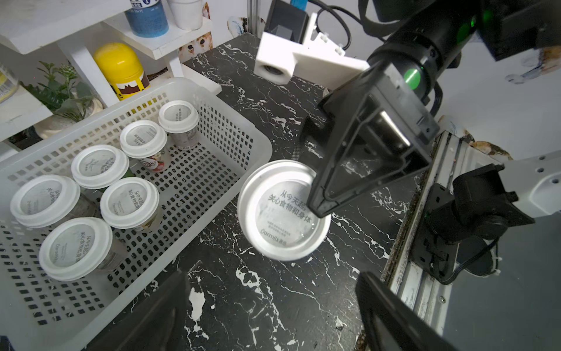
- Is the basket at (55,315) more than 5 inches from the gripper's fingertips in a straight line?
= yes
- is the yogurt cup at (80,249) right of the gripper?
= no
- Is the basket at (55,315) down or up from the yogurt cup as it appears in the image?
= down
